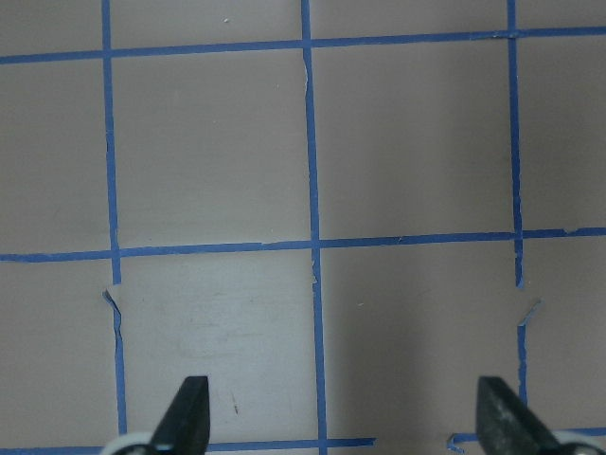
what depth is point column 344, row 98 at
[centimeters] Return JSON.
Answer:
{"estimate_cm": 52.1}
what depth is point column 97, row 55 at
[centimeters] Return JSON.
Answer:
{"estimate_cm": 52.4}
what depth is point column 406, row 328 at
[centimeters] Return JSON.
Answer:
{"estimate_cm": 52.3}
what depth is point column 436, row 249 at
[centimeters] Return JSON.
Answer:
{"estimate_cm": 52.1}
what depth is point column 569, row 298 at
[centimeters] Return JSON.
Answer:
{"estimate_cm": 52.0}
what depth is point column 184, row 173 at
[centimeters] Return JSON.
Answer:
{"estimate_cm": 52.5}
